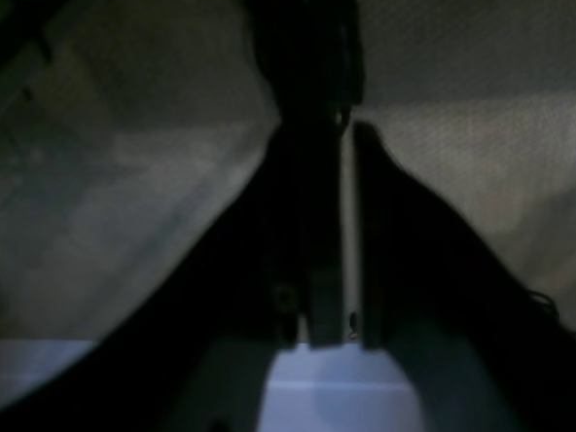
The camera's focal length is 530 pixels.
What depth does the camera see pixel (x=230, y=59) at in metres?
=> 0.658
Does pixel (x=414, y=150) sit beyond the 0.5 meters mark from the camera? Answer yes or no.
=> Yes
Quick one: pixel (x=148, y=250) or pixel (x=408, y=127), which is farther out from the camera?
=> pixel (x=148, y=250)
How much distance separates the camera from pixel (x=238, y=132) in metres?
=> 0.745
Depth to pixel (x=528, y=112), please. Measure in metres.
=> 0.641
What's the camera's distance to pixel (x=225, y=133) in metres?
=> 0.749
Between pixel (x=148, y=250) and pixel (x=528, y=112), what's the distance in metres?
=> 0.679
